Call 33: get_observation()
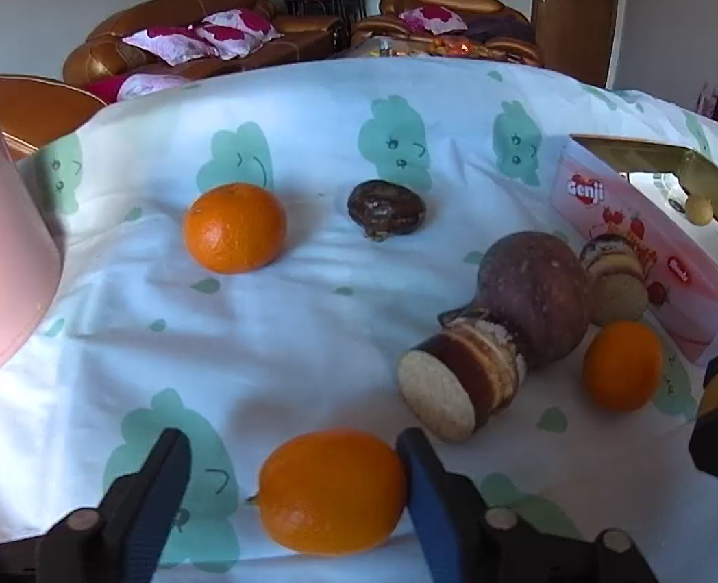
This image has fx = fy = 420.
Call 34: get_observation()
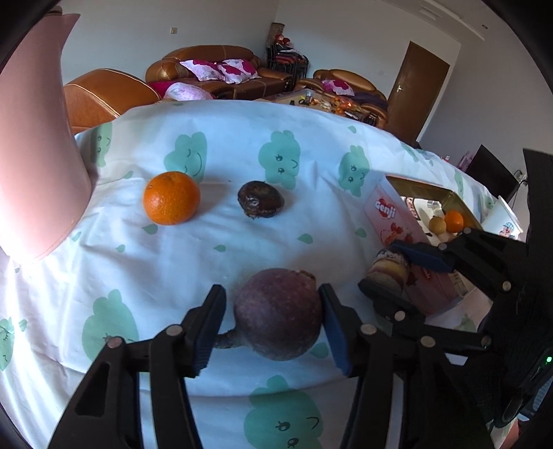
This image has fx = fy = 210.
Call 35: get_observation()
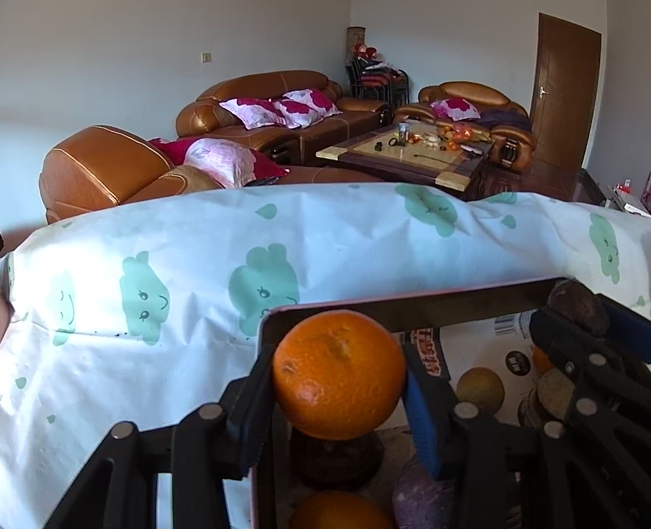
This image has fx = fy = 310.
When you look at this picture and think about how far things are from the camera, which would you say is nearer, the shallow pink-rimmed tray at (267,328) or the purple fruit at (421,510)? the purple fruit
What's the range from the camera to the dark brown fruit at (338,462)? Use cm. around 10.6cm
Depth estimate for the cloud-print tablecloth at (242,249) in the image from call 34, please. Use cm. around 16.0cm
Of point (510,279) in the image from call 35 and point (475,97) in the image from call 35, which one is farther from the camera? point (475,97) in the image from call 35
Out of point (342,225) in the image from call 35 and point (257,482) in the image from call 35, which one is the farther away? point (342,225) in the image from call 35
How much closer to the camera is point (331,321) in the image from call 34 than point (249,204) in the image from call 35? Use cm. 11.7cm
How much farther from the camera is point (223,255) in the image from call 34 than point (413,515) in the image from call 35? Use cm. 7.9cm
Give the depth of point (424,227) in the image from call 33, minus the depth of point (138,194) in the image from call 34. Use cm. 5.4cm
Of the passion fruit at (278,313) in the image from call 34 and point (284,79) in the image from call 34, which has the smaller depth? the passion fruit at (278,313) in the image from call 34
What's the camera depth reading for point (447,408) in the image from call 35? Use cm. around 7.5cm
